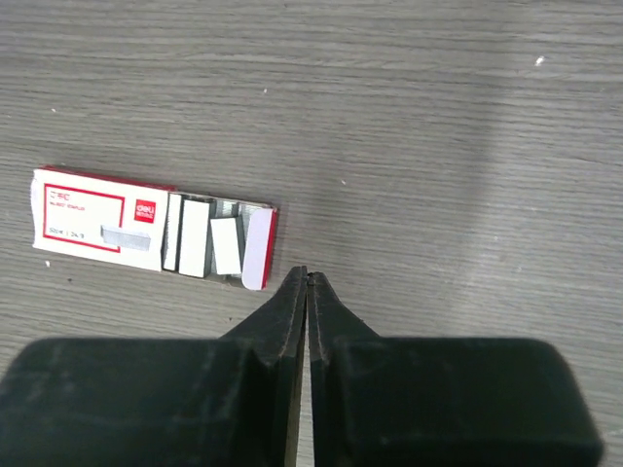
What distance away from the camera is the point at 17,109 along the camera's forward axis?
187 mm

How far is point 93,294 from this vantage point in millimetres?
197

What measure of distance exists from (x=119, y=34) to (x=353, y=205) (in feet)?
0.44

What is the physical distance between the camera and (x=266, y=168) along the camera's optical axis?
0.17 meters

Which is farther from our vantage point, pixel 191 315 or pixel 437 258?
pixel 191 315

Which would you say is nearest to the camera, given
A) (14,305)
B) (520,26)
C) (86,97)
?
(520,26)

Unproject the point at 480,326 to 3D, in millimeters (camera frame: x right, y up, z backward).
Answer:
(75, -42, -171)

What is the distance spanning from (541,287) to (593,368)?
0.142 feet

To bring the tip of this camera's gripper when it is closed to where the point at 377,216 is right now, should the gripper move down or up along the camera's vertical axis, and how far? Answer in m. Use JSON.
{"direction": "up", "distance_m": 0.025}

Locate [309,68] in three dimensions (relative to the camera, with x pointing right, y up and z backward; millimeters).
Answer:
(-2, 71, -164)

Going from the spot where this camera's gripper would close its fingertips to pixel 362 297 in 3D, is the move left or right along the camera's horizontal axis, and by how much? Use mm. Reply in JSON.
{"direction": "right", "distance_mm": 26}

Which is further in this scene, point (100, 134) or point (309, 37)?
point (100, 134)

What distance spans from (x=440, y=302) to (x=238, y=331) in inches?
4.49

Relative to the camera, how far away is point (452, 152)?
0.16m

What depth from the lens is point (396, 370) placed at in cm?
3.3

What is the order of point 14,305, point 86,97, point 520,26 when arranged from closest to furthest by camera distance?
1. point 520,26
2. point 86,97
3. point 14,305

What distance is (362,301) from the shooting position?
0.18 meters

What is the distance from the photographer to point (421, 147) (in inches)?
6.40

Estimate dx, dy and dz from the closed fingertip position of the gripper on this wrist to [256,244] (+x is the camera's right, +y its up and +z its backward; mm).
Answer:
(-22, 13, -19)

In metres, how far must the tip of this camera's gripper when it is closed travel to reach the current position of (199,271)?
0.06

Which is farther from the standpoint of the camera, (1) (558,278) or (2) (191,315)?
(2) (191,315)

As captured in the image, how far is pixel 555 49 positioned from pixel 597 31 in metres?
0.01

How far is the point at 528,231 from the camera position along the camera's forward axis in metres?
0.16

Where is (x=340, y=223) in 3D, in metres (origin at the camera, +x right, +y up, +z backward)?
(0.012, 0.004, -0.172)

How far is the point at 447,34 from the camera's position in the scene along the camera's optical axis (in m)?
0.15

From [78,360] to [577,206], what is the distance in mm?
182

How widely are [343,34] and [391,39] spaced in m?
0.02
